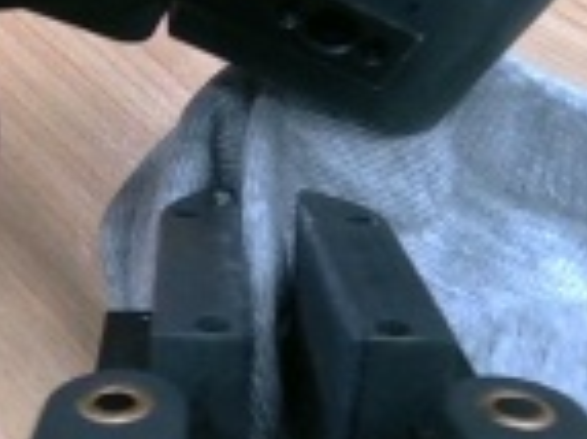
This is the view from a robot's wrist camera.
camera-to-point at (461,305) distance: 9.1 centimetres
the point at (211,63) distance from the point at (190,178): 6.2 centimetres
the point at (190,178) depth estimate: 9.7 centimetres
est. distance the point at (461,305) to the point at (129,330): 3.3 centimetres
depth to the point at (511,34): 8.7 centimetres
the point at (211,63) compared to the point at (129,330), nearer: the point at (129,330)
